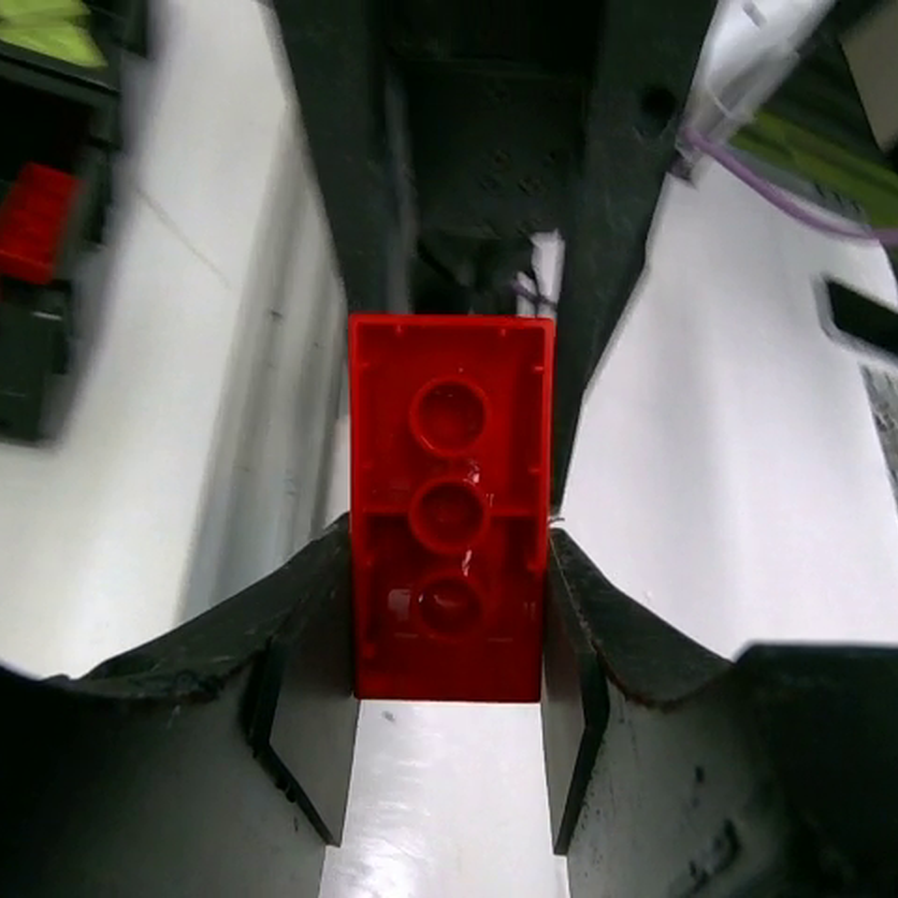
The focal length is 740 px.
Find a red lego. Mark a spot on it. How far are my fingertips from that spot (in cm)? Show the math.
Where the fingertips would meet: pixel (452, 538), depth ≈ 14.9 cm
Red lego: pixel (451, 393), depth ≈ 11.5 cm
Forward = object depth - fingertip depth = 11.5 - 14.9 = -3.4 cm
Right of the fingertips ≈ 0.1 cm
Down from the fingertips ≈ -2.6 cm
Distance = sqrt(forward^2 + right^2 + down^2) = sqrt((-3.4)^2 + 0.1^2 + (-2.6)^2) = 4.3 cm
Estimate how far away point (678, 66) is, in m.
0.120
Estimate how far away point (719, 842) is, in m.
0.045
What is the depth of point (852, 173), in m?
2.905
